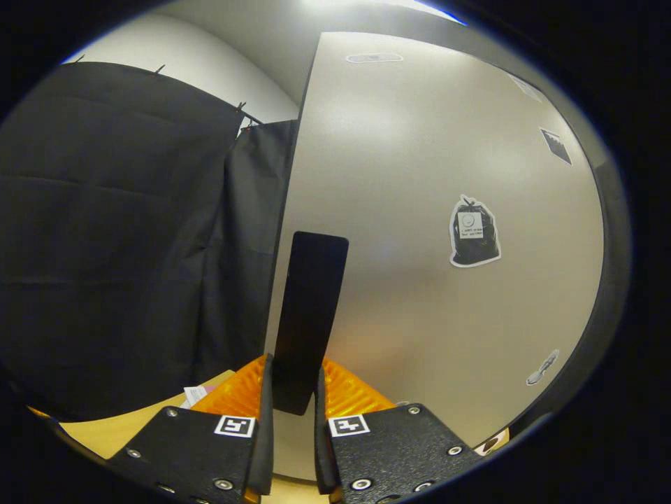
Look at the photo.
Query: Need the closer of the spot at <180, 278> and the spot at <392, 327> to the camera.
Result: the spot at <392, 327>
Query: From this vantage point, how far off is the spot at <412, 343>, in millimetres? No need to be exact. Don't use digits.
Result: one hundred sixty-one millimetres
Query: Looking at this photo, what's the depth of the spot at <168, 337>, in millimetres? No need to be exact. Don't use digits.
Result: six hundred thirteen millimetres
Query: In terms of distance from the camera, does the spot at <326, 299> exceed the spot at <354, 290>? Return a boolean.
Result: false
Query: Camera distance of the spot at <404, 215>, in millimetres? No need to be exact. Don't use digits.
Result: one hundred sixty-five millimetres
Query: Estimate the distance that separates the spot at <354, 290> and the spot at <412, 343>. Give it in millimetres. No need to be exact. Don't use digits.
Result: seventy millimetres
